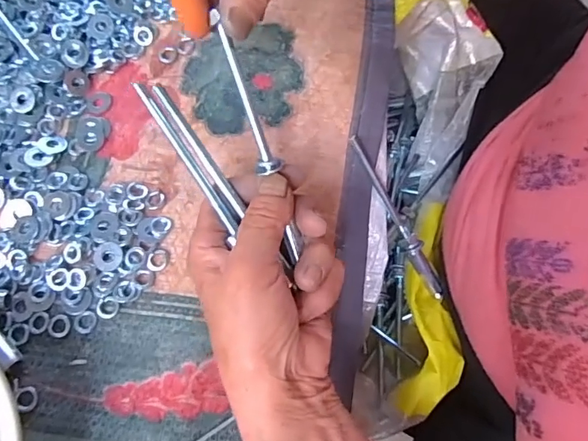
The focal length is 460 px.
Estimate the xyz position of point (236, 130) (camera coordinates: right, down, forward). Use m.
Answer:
(-0.040, -0.062, 0.317)

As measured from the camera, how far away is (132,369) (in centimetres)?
26.3

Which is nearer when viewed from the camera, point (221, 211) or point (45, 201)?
point (221, 211)

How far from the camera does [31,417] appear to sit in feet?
0.819

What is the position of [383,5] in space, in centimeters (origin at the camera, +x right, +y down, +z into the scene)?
(6.8, -16.6, 36.6)

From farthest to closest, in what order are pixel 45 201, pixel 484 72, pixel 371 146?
pixel 484 72, pixel 371 146, pixel 45 201

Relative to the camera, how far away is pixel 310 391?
228mm

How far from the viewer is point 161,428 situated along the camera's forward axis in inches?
9.86

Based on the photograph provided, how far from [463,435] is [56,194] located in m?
0.318

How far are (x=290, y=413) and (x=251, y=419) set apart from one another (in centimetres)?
1.8

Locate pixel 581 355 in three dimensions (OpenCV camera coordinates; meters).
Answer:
(0.126, 0.060, 0.216)

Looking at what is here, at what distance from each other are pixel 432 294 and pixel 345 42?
20.5 centimetres

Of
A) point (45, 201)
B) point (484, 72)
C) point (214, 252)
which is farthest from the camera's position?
point (484, 72)

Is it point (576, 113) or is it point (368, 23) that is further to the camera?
point (368, 23)

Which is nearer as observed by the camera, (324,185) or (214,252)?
(214,252)

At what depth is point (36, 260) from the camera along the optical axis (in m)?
0.284

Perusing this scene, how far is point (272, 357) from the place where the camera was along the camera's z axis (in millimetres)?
213

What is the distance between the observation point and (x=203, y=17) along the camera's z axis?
23.3 cm

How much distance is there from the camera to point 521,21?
0.431 meters

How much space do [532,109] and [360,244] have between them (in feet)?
0.446

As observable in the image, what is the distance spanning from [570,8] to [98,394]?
0.496m

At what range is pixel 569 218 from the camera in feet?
0.814

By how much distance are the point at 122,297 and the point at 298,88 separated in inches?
7.52
